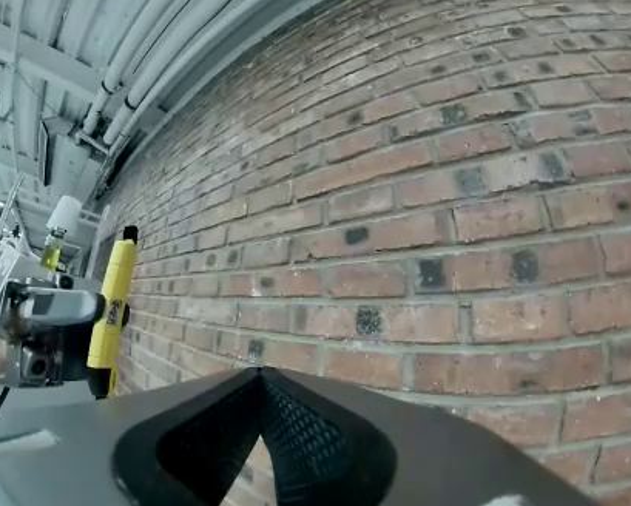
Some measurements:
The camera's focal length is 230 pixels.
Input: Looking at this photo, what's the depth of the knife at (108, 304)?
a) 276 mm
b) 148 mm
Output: b) 148 mm
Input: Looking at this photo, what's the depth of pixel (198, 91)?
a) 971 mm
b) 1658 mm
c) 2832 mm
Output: a) 971 mm
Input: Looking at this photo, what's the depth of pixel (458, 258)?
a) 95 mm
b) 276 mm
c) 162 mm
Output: b) 276 mm
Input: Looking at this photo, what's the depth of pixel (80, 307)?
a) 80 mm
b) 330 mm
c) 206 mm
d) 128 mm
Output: d) 128 mm
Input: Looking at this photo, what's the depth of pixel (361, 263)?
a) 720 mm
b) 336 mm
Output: b) 336 mm
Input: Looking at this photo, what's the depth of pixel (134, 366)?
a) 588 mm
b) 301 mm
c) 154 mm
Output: a) 588 mm
